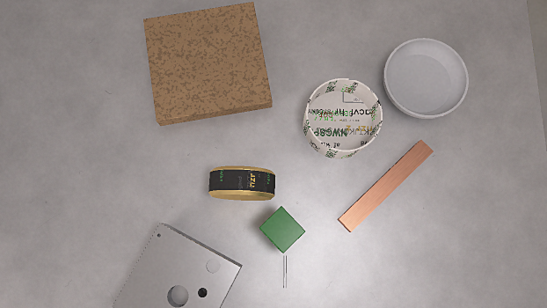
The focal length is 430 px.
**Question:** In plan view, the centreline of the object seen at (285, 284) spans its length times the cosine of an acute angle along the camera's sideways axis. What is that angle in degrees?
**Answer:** 89

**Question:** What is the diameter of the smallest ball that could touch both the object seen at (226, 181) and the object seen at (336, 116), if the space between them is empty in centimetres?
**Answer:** 7.1

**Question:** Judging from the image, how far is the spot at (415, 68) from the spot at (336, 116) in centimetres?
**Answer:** 14.2

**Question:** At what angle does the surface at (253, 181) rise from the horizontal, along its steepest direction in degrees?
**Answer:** 22

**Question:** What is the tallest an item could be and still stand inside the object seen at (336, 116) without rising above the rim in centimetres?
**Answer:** 4.4

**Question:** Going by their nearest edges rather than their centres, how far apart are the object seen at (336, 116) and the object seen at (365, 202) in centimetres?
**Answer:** 4.5

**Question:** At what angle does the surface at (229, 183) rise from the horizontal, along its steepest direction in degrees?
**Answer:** 19

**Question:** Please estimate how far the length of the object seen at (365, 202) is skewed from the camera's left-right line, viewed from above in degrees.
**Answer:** 43

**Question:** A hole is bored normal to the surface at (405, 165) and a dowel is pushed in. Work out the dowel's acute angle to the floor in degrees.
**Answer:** 90

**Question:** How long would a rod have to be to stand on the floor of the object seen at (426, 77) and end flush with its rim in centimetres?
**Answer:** 2.3

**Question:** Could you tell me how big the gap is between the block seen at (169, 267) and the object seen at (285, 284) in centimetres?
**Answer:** 5.5

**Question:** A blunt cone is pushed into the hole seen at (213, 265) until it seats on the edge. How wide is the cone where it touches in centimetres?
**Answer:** 1.7

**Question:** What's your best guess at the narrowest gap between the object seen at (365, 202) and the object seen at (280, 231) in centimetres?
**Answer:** 5.4

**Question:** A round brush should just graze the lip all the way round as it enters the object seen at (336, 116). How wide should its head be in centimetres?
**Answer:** 9.7

